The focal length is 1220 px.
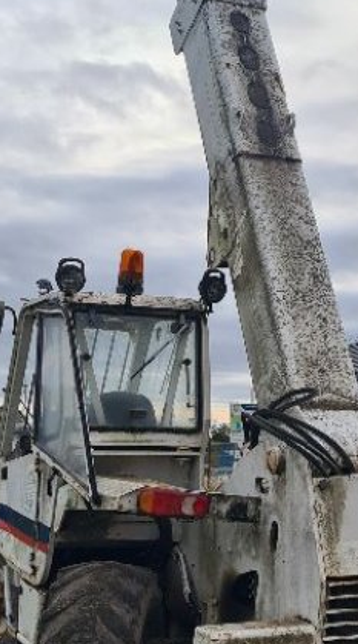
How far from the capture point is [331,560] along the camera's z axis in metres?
5.34

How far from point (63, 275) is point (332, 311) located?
1690mm

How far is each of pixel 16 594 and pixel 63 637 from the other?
207 centimetres

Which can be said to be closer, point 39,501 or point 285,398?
point 285,398

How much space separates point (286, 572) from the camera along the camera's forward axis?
560cm

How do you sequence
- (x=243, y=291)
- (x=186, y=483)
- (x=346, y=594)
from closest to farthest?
(x=346, y=594) < (x=243, y=291) < (x=186, y=483)

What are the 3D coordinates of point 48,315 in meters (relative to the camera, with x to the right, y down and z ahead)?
(-0.79, -0.04, 7.43)

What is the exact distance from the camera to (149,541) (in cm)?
686

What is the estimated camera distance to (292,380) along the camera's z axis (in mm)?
5905

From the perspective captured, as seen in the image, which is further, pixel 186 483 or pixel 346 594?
pixel 186 483

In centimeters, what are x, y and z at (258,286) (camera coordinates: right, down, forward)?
(40, -18, 616)

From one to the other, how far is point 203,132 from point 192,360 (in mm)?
1518

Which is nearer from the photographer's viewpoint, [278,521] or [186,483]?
[278,521]

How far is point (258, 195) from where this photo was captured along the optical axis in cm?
628

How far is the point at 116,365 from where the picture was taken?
7.27m

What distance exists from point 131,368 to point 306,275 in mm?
1609

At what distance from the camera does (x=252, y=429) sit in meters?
6.47

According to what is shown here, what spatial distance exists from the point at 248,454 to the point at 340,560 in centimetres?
89

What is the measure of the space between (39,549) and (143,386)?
115 cm

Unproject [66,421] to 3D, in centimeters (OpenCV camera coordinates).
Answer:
(-62, 55, 687)

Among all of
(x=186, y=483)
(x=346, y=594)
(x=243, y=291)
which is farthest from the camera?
(x=186, y=483)

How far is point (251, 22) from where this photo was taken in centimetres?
686

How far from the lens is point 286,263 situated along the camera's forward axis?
6.11m
